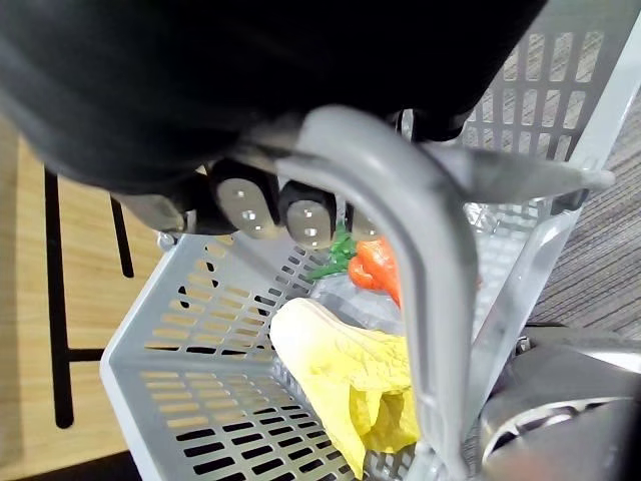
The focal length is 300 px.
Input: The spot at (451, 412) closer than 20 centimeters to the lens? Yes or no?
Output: yes
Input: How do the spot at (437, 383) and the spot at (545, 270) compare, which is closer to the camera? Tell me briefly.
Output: Going with the spot at (437, 383).
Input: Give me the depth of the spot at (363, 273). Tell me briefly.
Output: Roughly 34.3 centimeters.
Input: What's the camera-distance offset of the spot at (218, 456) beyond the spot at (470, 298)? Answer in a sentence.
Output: That's about 17.0 centimeters.
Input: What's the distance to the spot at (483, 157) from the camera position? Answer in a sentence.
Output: It's 6.2 centimeters away.
